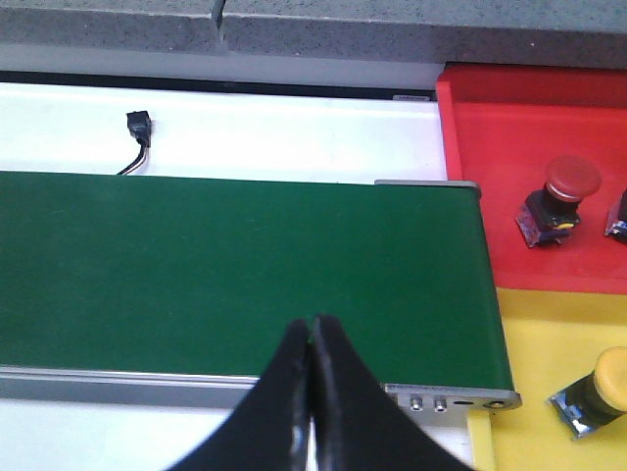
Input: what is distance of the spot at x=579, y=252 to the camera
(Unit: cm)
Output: 40.2 cm
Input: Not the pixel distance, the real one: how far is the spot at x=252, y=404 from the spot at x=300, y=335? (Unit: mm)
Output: 27 mm
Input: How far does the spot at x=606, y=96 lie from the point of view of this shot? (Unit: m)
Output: 0.486 m
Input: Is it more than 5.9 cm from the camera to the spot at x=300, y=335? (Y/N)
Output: Y
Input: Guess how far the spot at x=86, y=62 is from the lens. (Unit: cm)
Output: 51.1 cm
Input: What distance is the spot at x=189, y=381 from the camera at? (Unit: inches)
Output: 11.2 in
